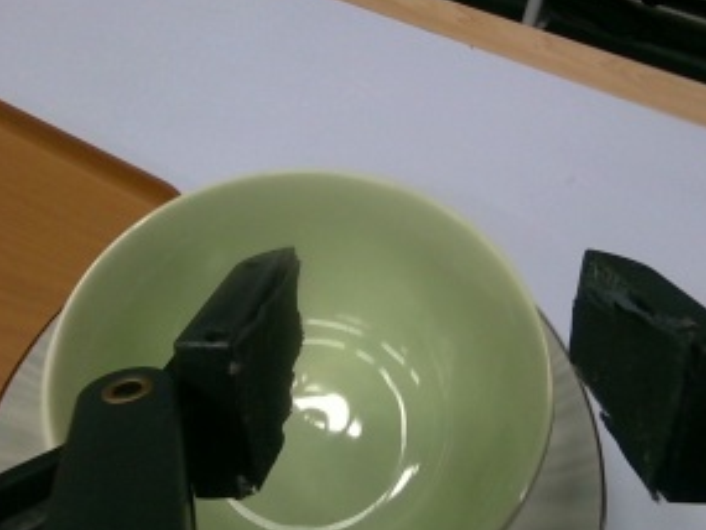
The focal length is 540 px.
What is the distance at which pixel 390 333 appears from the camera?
19.2 centimetres

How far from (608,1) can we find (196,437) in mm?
2112

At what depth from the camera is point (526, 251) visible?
25.3 cm

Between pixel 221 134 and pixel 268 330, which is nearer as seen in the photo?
pixel 268 330

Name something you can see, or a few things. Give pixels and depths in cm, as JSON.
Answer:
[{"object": "plate", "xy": [578, 499], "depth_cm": 15.6}, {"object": "green bowl", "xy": [405, 365], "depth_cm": 19.1}]

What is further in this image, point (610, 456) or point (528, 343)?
point (610, 456)

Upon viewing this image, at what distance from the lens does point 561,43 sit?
0.42m

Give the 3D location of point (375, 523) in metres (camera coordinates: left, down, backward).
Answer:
(-0.007, 0.081, -0.167)

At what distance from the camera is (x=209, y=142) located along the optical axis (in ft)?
0.95

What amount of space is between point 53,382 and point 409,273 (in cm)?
10.3

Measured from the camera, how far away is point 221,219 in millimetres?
162

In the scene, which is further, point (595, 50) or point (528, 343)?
point (595, 50)

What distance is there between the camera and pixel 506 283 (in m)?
0.15

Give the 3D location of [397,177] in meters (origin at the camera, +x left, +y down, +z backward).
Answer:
(-0.024, -0.046, -0.281)

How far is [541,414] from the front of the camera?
12.9 cm

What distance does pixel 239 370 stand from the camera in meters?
0.07

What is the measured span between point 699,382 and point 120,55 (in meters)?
0.36
